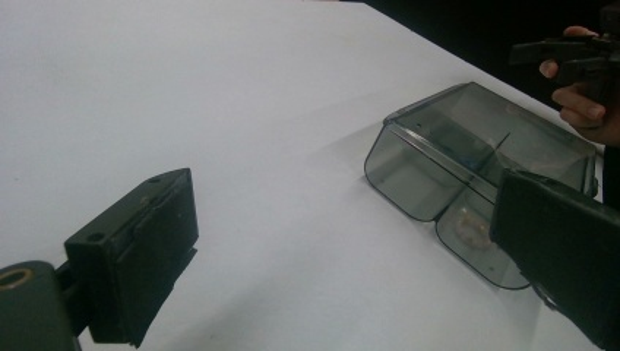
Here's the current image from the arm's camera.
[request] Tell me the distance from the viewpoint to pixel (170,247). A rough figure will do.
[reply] Somewhere near 0.08m.
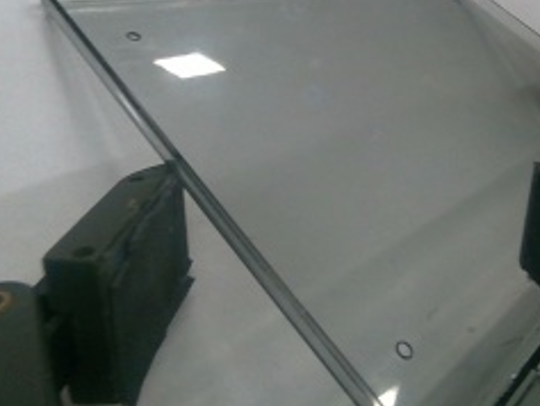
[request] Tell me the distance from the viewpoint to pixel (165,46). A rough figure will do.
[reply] Somewhere near 0.13m.
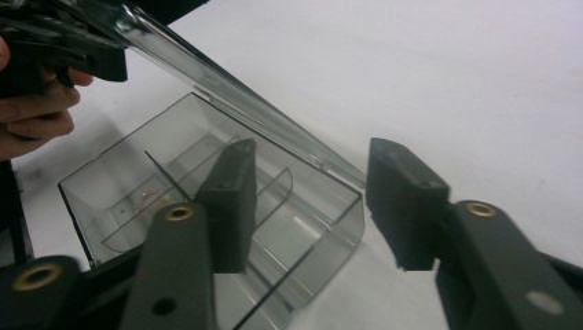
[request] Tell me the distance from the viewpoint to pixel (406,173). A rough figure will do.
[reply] Somewhere near 0.08m.
